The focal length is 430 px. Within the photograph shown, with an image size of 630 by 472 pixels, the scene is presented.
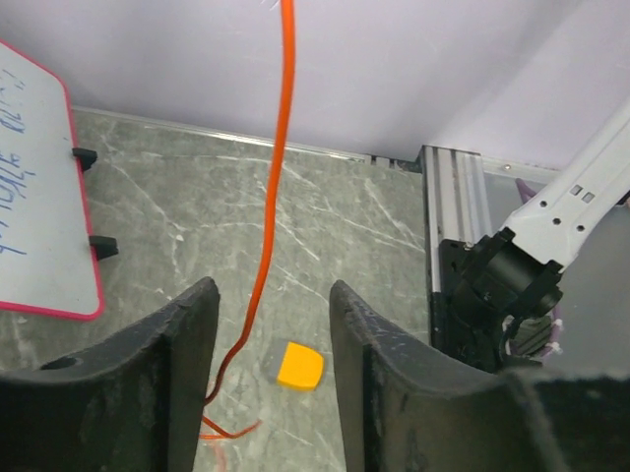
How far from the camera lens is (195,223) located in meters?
0.549

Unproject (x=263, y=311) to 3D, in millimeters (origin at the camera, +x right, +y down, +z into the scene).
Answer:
(-60, 87, 489)

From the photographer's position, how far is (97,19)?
1.895ft

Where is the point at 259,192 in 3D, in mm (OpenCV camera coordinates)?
(-79, -61, 596)

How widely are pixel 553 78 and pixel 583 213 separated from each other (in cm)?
31.8

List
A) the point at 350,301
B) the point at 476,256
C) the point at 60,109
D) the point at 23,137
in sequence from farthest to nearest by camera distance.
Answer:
1. the point at 60,109
2. the point at 23,137
3. the point at 476,256
4. the point at 350,301

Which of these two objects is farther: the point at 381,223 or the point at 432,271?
the point at 381,223

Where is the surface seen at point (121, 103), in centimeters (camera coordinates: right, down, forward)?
(-32.3, -22.1, 68.8)

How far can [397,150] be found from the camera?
71.3 cm

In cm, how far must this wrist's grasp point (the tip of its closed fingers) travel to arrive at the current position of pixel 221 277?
37.4

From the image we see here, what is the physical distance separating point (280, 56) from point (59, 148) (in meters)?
0.321

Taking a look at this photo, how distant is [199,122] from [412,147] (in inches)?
14.02

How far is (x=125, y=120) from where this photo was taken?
64.7 cm

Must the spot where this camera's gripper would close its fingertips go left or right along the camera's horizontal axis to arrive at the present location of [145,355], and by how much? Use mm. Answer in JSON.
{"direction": "left", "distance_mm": 18}

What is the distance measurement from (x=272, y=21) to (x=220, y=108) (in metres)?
0.170

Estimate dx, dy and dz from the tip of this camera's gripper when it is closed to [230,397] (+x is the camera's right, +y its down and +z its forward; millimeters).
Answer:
(-71, 147, 278)

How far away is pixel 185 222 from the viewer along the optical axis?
54.8 cm

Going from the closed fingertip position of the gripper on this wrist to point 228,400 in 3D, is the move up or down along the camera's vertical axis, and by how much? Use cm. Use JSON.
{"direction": "down", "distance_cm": 14.9}

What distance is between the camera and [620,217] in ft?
2.163

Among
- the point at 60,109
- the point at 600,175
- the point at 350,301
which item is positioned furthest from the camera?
the point at 60,109

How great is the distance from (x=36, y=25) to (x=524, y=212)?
68.6 centimetres

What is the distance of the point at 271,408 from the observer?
427 millimetres

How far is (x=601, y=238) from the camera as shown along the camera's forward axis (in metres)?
0.630

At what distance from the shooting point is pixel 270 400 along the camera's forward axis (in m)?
0.431

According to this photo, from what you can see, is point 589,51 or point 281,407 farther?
point 589,51

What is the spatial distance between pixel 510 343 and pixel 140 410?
0.507 metres

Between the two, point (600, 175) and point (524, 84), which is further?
point (524, 84)
